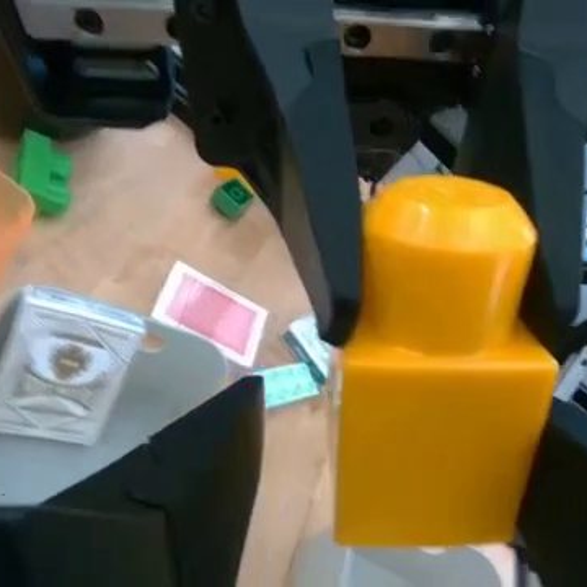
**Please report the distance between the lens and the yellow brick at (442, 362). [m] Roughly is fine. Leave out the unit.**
0.08

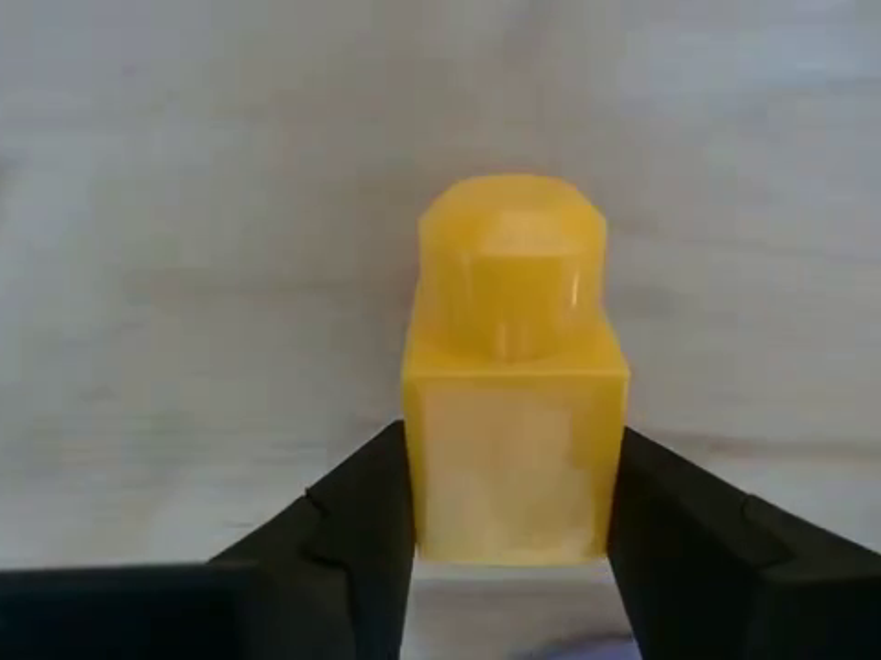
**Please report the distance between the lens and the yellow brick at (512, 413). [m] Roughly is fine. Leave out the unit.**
0.08

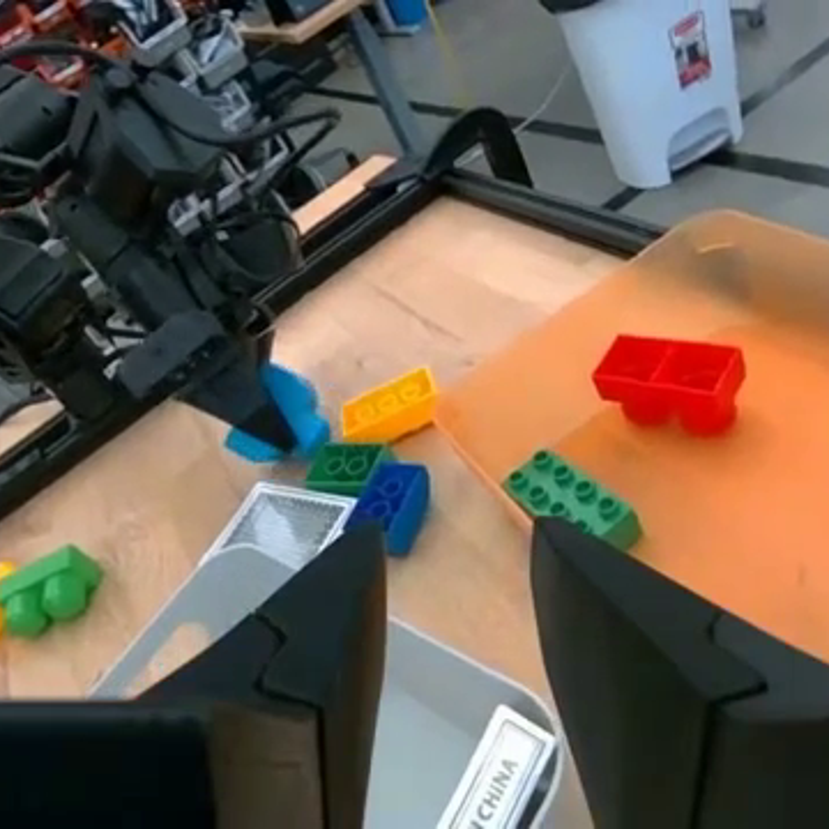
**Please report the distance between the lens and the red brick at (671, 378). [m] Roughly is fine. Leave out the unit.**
0.36

